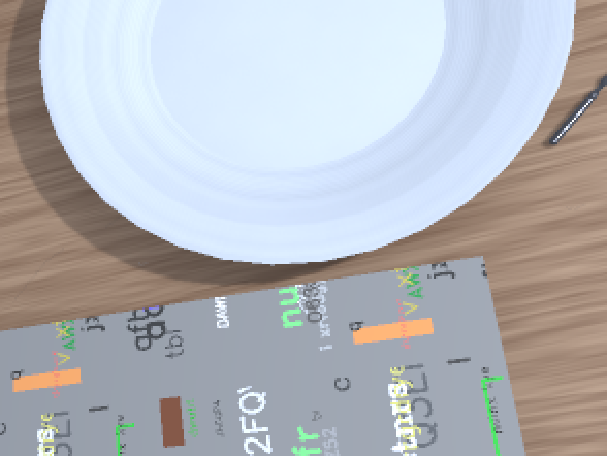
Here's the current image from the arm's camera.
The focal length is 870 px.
Report the depth value at the plate at pixel (306, 27).
Options: 0.898 meters | 0.469 meters
-> 0.469 meters
i need the depth for the spot at pixel (589, 73)
Options: 0.303 meters | 0.451 meters | 0.203 meters
-> 0.451 meters
Which object lies further away from the lens, the spot at pixel (583, 349) or the spot at pixel (3, 104)?
Options: the spot at pixel (583, 349) | the spot at pixel (3, 104)
-> the spot at pixel (3, 104)
Range to the spot at pixel (535, 11)?
Options: 0.262 meters | 1.269 meters | 0.750 meters | 0.443 meters
-> 0.443 meters
How far from the camera would you say the spot at pixel (498, 393) is?
Options: 0.185 meters | 0.383 meters
-> 0.383 meters
Distance of the spot at pixel (430, 13) from the lens?
Options: 0.815 meters | 0.465 meters
-> 0.465 meters
